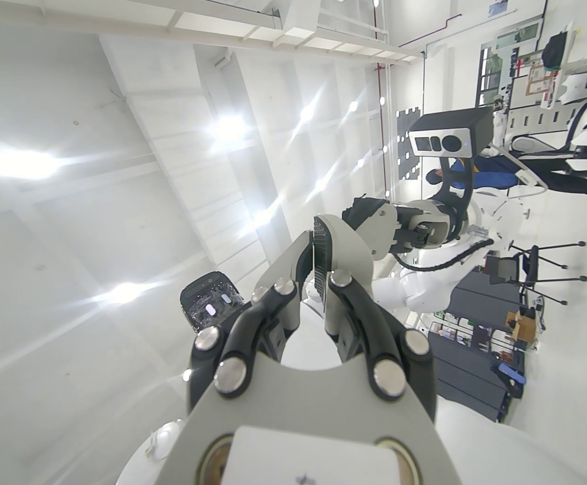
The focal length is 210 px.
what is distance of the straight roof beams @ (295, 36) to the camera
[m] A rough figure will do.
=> 3.7 metres
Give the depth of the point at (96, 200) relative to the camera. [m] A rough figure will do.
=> 3.1 metres
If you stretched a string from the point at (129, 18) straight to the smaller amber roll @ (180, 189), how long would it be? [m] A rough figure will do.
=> Not in view
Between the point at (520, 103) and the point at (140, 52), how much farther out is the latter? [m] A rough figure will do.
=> 0.9 metres
